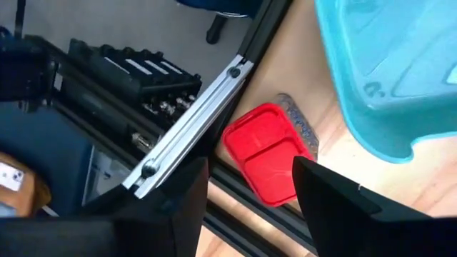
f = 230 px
required lateral move for the black rail	Right
the black rail offset above or below gripper aim (wrist camera)	Up by 6.4 cm
fingertips to the red tray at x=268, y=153	5.1 cm
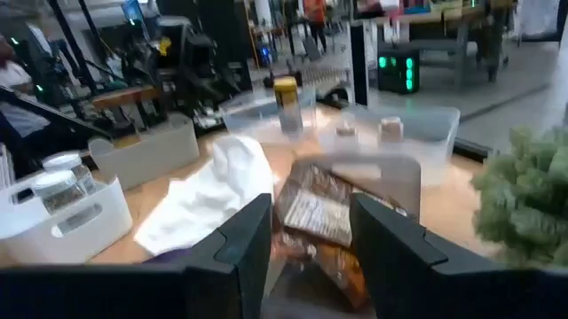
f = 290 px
required lateral move for the packets at x=316, y=217	Right
the packets at x=316, y=217 offset above or below gripper aim (wrist camera)	Down by 9.2 cm
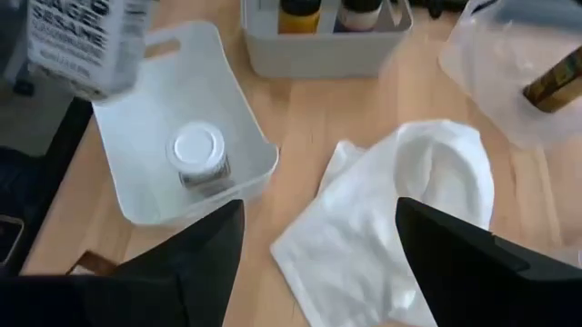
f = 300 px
required lateral move for the white cloth at x=400, y=183	Right
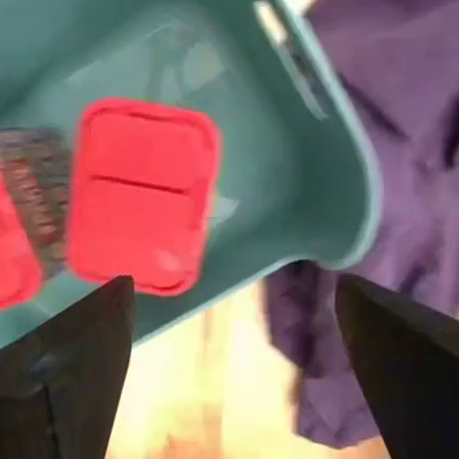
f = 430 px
required lateral move for the purple cloth at x=432, y=104	Right
